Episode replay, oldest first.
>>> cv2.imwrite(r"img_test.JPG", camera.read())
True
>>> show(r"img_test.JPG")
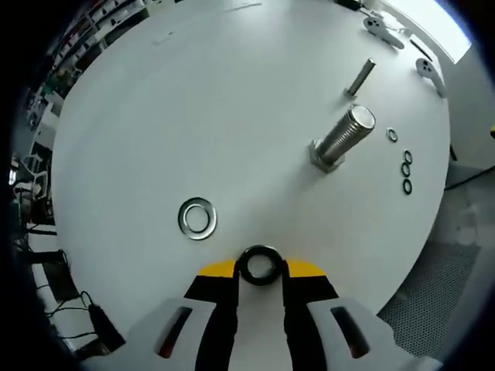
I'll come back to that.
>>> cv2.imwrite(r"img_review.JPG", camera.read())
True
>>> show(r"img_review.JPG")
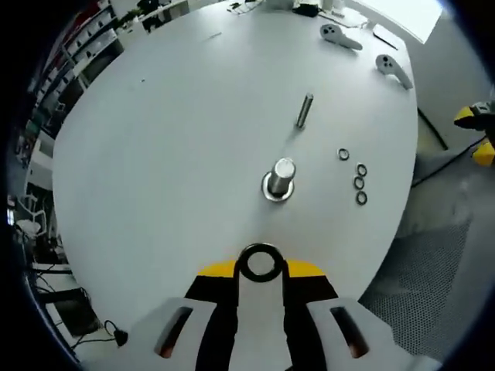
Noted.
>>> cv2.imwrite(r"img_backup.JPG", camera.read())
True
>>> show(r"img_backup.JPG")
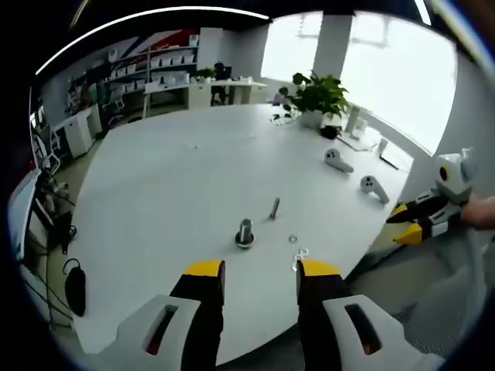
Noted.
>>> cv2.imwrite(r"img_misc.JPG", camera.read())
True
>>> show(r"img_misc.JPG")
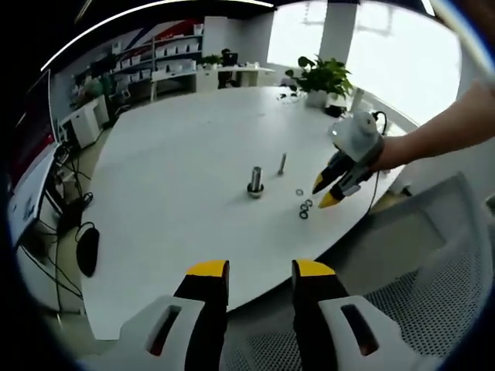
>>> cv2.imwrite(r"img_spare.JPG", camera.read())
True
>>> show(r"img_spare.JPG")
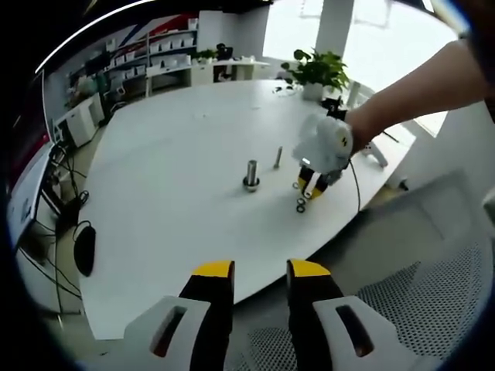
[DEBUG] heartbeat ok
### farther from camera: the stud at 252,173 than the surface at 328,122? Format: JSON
{"result": true}

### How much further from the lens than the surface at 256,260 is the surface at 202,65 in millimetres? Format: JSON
{"result_mm": 1865}

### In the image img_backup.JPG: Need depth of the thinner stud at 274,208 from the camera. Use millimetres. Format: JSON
{"result_mm": 346}

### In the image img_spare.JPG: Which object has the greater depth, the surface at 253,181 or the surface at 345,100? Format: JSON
{"result": "surface at 345,100"}

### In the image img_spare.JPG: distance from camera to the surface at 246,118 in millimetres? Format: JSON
{"result_mm": 580}

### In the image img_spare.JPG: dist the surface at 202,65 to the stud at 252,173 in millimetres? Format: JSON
{"result_mm": 2917}

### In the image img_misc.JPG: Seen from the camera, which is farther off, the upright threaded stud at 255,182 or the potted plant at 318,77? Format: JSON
{"result": "potted plant"}

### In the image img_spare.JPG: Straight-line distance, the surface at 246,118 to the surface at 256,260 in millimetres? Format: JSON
{"result_mm": 507}

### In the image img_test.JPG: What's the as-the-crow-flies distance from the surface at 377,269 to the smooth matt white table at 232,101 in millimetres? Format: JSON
{"result_mm": 232}

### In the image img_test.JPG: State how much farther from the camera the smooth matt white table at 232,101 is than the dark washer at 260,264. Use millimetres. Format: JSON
{"result_mm": 26}

